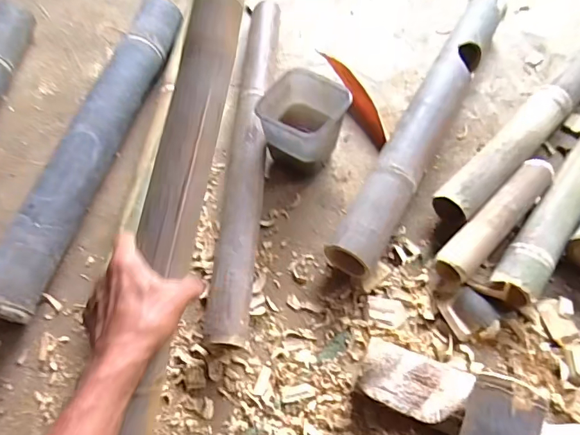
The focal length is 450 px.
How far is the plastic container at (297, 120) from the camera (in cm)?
72.0
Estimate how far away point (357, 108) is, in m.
0.808
